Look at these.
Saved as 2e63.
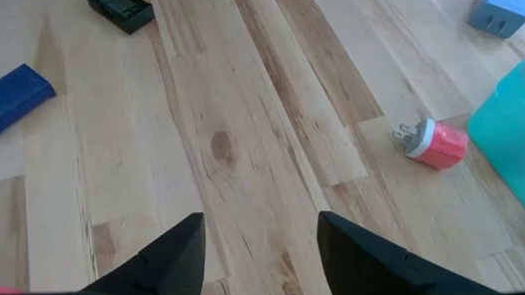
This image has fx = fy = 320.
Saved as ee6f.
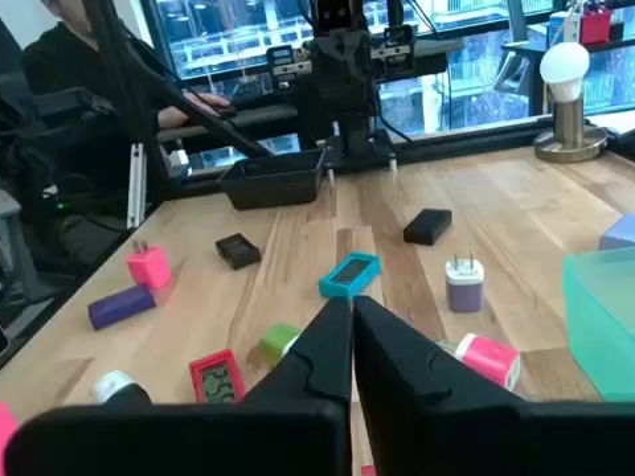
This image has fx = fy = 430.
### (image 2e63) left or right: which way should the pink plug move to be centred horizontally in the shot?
left

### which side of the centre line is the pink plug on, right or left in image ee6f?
left

